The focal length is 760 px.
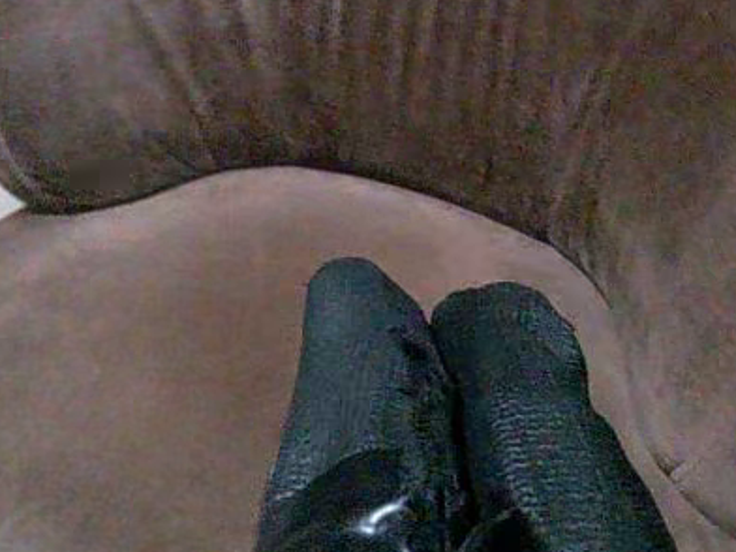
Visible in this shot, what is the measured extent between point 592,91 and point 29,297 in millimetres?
506

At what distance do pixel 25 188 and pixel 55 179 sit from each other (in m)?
0.035

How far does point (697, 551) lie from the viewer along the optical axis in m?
0.478

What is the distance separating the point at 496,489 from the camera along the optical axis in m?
0.062

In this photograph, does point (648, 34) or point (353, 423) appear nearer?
point (353, 423)

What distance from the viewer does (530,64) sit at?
63.2 cm

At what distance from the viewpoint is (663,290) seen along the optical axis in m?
0.498

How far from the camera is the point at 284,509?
6.1 cm

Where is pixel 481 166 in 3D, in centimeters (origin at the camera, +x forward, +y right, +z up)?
(70.3, 10.5, 10.2)

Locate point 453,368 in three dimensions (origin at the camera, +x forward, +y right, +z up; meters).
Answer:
(0.076, 0.008, -0.009)

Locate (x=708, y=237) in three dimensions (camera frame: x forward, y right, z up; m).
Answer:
(0.452, 0.204, 0.023)

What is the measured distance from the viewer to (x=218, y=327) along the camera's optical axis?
23.96 inches

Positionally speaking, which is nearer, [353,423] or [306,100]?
[353,423]

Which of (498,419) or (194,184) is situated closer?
(498,419)

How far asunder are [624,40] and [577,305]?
8.49 inches

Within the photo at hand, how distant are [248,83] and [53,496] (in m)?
0.445

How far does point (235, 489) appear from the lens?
1.646 feet

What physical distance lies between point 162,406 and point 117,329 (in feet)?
0.317

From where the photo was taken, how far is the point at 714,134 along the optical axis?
0.467m

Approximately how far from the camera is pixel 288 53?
29.78 inches

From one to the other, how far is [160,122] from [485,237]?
1.165 ft

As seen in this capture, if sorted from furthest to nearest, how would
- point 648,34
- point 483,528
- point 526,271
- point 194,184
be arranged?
point 194,184, point 526,271, point 648,34, point 483,528

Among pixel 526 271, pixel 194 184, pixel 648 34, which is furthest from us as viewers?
pixel 194 184
